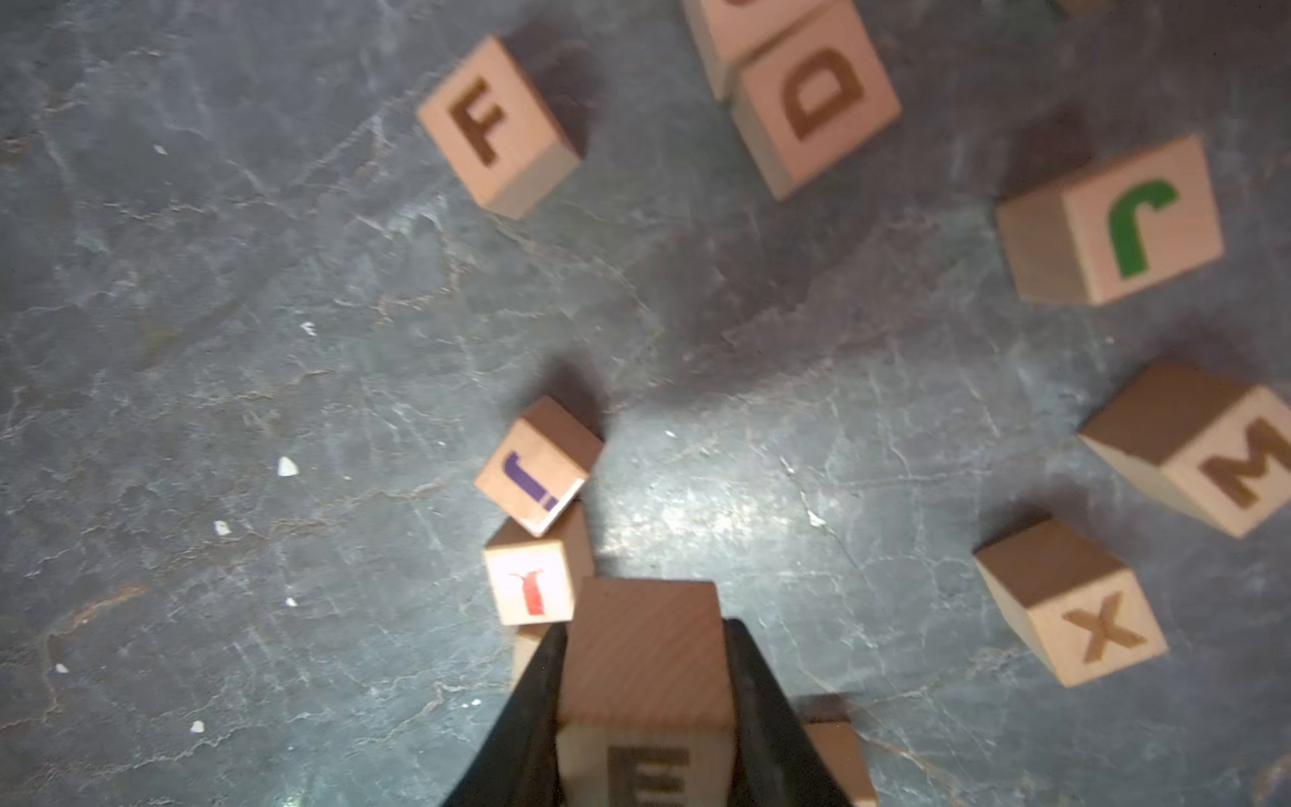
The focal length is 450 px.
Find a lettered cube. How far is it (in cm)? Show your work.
Pixel: (1109, 231)
Opposite edges: (1094, 168), (1134, 292)
Apparent span = √((1134 − 1094)² + (292 − 168)²) = 130 px
Physical span ≈ 3.1 cm
Depth = focal length × physical span / apparent span = 450 × 3.1 / 130 = 10.7 cm
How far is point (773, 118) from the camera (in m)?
0.117
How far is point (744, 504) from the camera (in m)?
0.172
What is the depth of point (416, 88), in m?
0.154
